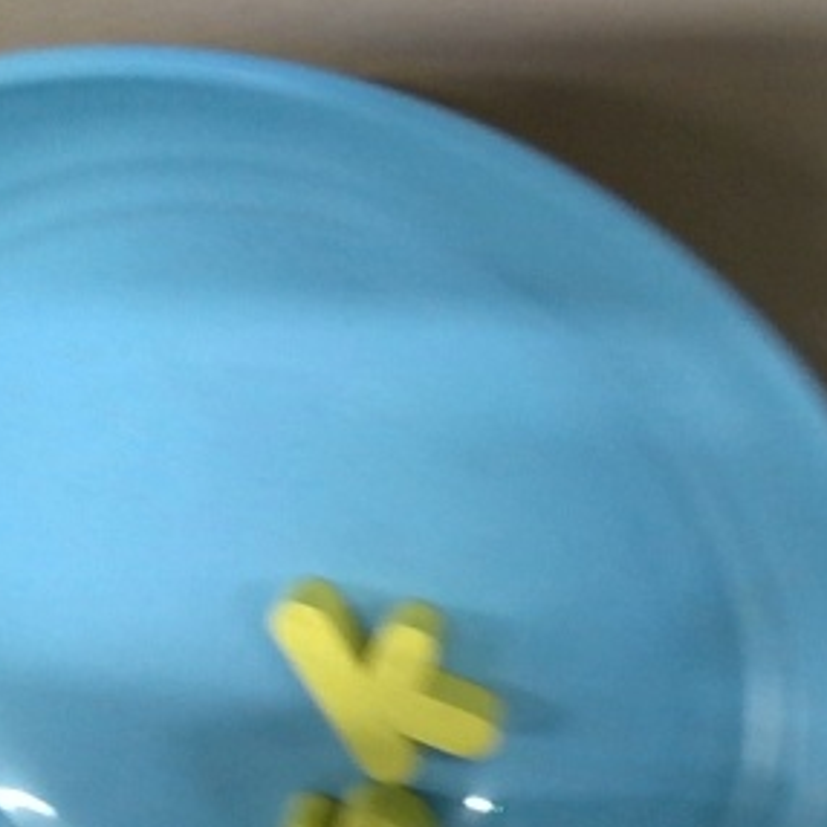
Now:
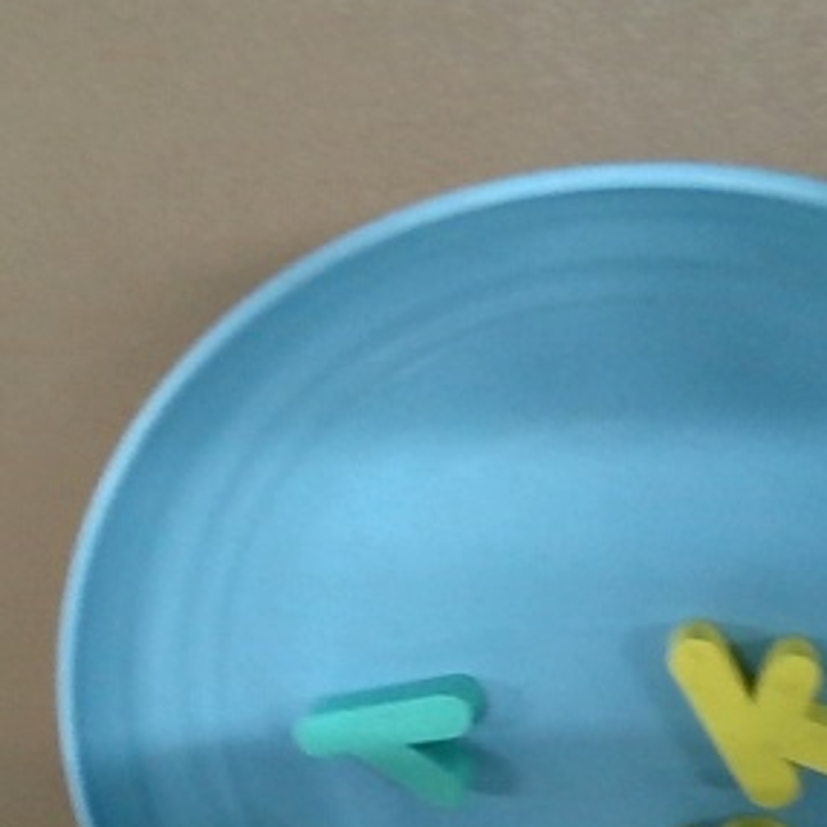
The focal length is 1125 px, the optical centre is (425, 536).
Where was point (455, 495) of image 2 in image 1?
[44, 423]
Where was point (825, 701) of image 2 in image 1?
[449, 671]
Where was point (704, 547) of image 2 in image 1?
[319, 498]
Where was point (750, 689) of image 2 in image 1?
[361, 661]
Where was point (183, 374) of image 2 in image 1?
out of view
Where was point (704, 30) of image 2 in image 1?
out of view
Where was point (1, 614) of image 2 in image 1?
out of view
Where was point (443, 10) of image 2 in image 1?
out of view
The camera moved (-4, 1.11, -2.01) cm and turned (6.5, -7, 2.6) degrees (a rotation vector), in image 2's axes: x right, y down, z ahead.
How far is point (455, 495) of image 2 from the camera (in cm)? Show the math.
Match in image 1: (44, 423)
Lens distortion: small
Corrected for the turn = (44, 423) rotated by (-6.5, 7, -2.6) degrees = (191, 566)
Disparity in x = 191 - 455 = -264 px
Pixels from centre = 191 - 425 = -234 px
Depth = (focal length · move right - pixels from centre · move ahead) / disparity = (1125 · (-4) - (-234) · (-2.01)) / (-264) = (-4500 - 470.34) / (-264) = -4970.34 / (-264) = 18.8 cm
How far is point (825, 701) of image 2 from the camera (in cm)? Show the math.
Match in image 1: (449, 671)
Lens distortion: small
Corrected for the turn = (449, 671) rotated by (-6.5, 7, -2.6) degrees = (599, 801)
Disparity in x = 599 - 825 = -226 px
Pixels from centre = 599 - 425 = 174 px
Depth = (focal length · move right - pixels from centre · move ahead) / disparity = (1125 · (-4) - 174 · (-2.01)) / (-226) = (-4500 - (-349.74)) / (-226) = -4150.26 / (-226) = 18.4 cm
